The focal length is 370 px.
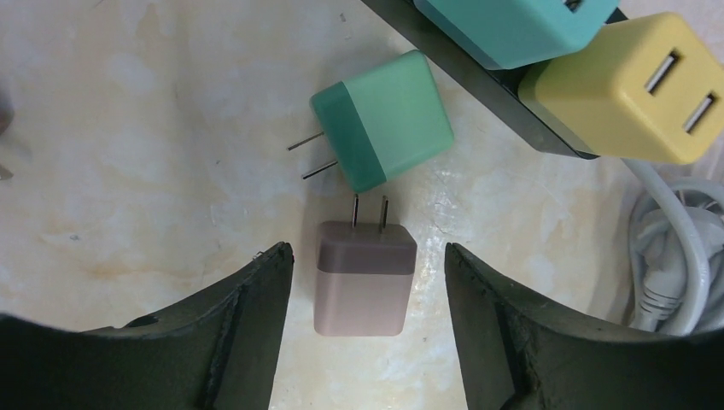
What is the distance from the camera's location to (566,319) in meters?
0.075

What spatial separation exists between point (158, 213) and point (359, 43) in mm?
111

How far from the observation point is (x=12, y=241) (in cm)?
15.0

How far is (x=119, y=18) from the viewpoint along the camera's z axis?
0.445ft

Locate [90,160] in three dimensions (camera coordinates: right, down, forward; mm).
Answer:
(-112, -18, 147)

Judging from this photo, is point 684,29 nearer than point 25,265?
Yes

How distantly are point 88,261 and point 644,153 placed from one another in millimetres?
214

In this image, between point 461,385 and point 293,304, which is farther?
point 461,385

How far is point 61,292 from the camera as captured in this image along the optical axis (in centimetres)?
15.9

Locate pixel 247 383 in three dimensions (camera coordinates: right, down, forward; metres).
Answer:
(-0.031, 0.045, 0.094)

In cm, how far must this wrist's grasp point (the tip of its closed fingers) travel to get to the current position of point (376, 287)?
1.5

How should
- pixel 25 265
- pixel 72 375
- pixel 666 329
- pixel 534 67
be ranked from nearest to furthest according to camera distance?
pixel 72 375 → pixel 534 67 → pixel 25 265 → pixel 666 329

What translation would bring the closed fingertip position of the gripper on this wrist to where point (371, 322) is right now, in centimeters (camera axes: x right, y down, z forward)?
(0.2, 3.0, 0.6)

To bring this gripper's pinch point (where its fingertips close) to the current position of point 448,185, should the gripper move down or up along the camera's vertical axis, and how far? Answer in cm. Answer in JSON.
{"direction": "up", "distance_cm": 2.8}

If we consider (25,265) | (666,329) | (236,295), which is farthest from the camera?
(666,329)

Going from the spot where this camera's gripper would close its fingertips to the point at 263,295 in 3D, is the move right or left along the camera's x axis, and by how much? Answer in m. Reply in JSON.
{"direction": "left", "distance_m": 0.030}

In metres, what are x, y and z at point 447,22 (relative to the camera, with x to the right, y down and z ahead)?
(0.025, -0.057, 0.114)

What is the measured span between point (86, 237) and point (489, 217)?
7.15 inches

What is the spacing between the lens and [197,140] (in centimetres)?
15.1

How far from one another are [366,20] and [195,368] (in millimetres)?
137

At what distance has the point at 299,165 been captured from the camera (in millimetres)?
161

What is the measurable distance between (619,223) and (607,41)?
0.129 metres

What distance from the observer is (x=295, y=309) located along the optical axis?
0.587 ft

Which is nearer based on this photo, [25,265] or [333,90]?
[333,90]

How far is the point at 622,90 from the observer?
9.4 cm

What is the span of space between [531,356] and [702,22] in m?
0.199

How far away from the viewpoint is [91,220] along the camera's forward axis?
0.153 metres
